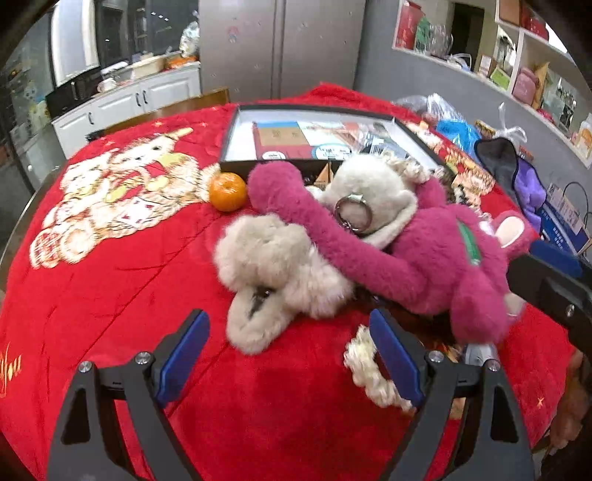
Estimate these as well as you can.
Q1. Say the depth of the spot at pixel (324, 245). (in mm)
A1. 134mm

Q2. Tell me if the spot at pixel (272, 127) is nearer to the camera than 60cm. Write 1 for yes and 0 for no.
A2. 1

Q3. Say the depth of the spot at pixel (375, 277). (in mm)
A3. 125mm

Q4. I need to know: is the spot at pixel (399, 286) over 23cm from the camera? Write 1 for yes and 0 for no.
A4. 0

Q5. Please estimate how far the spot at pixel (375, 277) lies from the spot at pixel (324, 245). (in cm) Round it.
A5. 4cm

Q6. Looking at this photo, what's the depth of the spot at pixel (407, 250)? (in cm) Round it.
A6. 12cm

